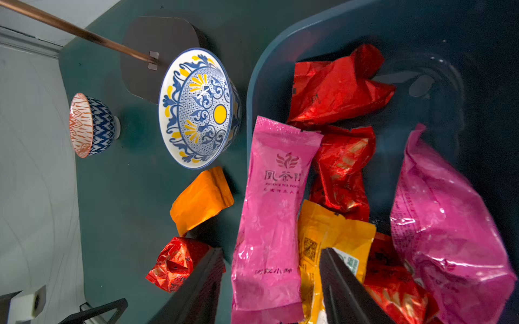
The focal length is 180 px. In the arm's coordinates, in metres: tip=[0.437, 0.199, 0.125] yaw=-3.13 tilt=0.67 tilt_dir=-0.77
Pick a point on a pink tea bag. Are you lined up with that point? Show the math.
Pink tea bag: pixel (277, 196)
Where the gripper would land if it went straight down: (289, 236)
Gap right in the picture ≈ -0.009 m
Gap up in the picture ≈ 0.026 m
Picture right, in the arm's axes = (cos(yaw), sin(yaw)) = (cos(-3.13), sin(-3.13)) = (-1.000, -0.012)
Picture up, in the arm's axes = (-sin(yaw), cos(yaw)) = (0.012, -1.000)
Move = gap right · picture right + gap up · picture up = -0.009 · (-1.000, -0.012) + 0.026 · (0.012, -1.000) = (0.009, -0.026) m
Target = tip + move = (0.437, 0.199) + (0.009, -0.026) = (0.446, 0.173) m
Length of the move = √(0.009² + (-0.026)²) = 0.028 m
Lined up (within 0.02 m)? 0.028 ≥ 0.02, so no
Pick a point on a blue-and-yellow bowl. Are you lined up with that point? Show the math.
Blue-and-yellow bowl: pixel (199, 109)
Where the gripper would land if it went straight down: (289, 236)
Gap right in the picture ≈ -0.145 m
Gap up in the picture ≈ 0.112 m
Picture right, in the arm's axes = (cos(yaw), sin(yaw)) = (cos(-3.13), sin(-3.13)) = (-1.000, -0.012)
Picture up, in the arm's axes = (-sin(yaw), cos(yaw)) = (0.012, -1.000)
Move = gap right · picture right + gap up · picture up = -0.145 · (-1.000, -0.012) + 0.112 · (0.012, -1.000) = (0.146, -0.110) m
Target = tip + move = (0.437, 0.199) + (0.146, -0.110) = (0.583, 0.089) m
Length of the move = √(0.146² + (-0.110)²) = 0.183 m
Lined up (within 0.02 m)? 0.183 ≥ 0.02, so no
